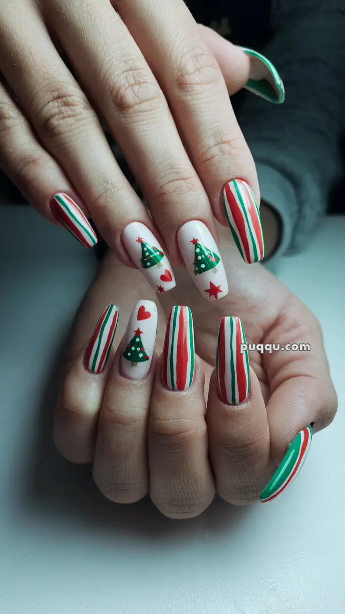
(1) How far back from the lens is pixel (131, 480)?
(1) 38.1 cm (2) 17.9 cm (3) 174.0 cm (4) 81.5 cm
Solution: 2
(2) Estimate the camera's range to the striped accent nail at (232, 362).
(1) 17.2 cm (2) 9.9 cm (3) 5.7 cm (4) 29.9 cm
Solution: 1
(3) Say the depth of pixel (167, 91).
(1) 65.5 cm (2) 34.4 cm (3) 18.0 cm
Solution: 3
(4) What is the depth value of the white nail at (203, 259)?
(1) 12.3 cm (2) 17.8 cm
Solution: 2
(5) Distance, the striped accent nail at (232, 362) to the white nail at (203, 259)?
(1) 2.8 cm (2) 1.8 cm (3) 1.1 cm (4) 4.6 cm
Solution: 1
(6) 10 cm: is pixel (166, 127) farther than that from the camera?
(1) Yes (2) No
Solution: 1
(7) So how far is pixel (166, 127) from pixel (131, 480)?
(1) 16.3 cm (2) 9.4 cm (3) 5.5 cm (4) 3.2 cm
Solution: 2
(8) Given 8 cm, is pixel (56, 175) nearer the camera than that?
(1) No (2) Yes
Solution: 1
